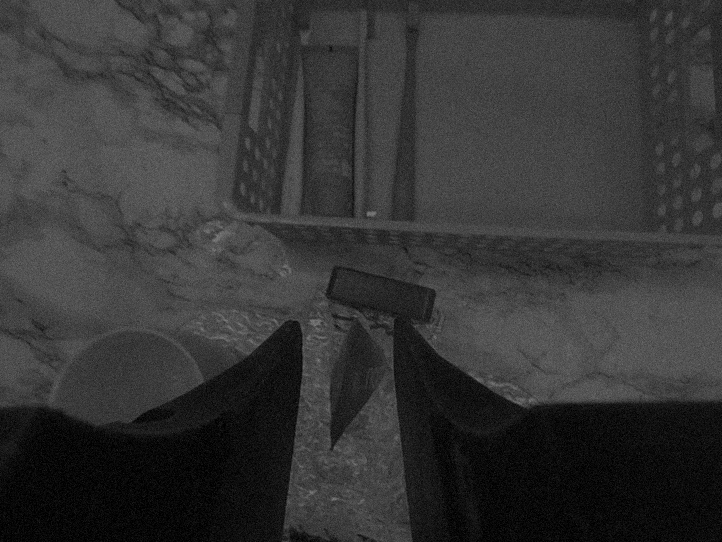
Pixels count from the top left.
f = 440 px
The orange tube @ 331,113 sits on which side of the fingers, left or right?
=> I'm going with left.
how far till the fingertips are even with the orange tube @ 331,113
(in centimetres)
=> About 21.2 centimeters, forward only.
